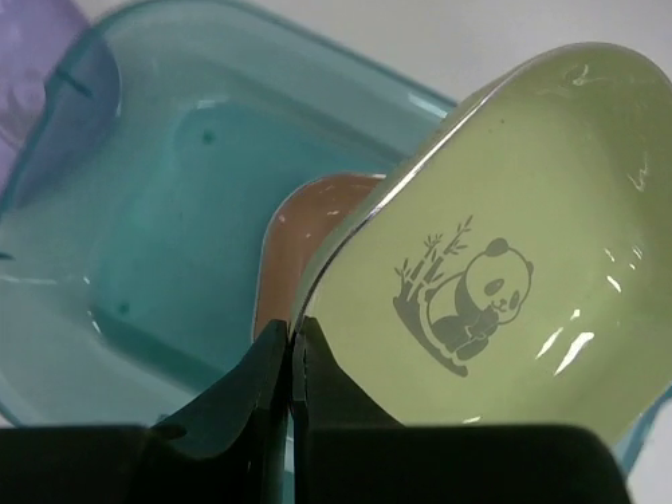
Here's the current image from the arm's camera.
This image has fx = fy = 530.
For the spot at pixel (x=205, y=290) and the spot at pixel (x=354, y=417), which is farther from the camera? The spot at pixel (x=205, y=290)
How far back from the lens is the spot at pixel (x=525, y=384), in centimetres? 19.3 centimeters
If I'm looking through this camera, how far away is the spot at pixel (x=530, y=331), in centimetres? 18.9 centimeters
